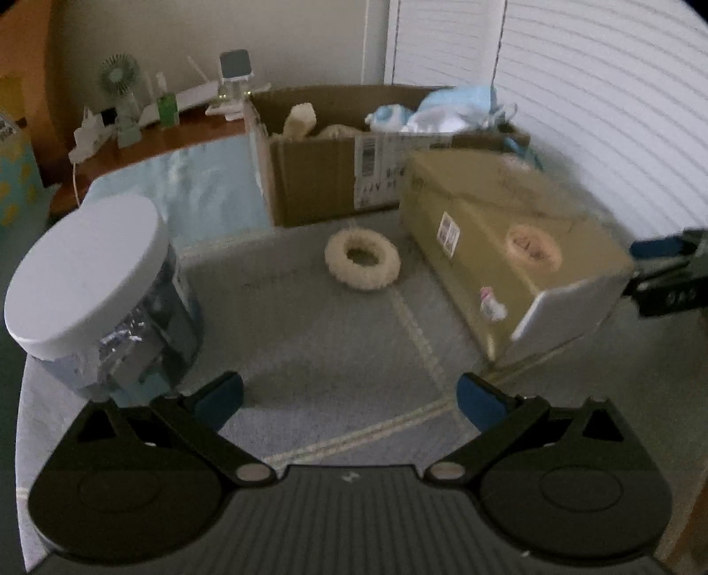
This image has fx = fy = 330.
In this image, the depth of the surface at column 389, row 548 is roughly 41 millimeters.
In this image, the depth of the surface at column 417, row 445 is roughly 132 millimeters.
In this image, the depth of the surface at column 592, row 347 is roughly 162 millimeters.
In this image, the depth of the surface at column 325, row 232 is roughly 225 millimeters.
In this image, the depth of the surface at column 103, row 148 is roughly 515 millimeters.
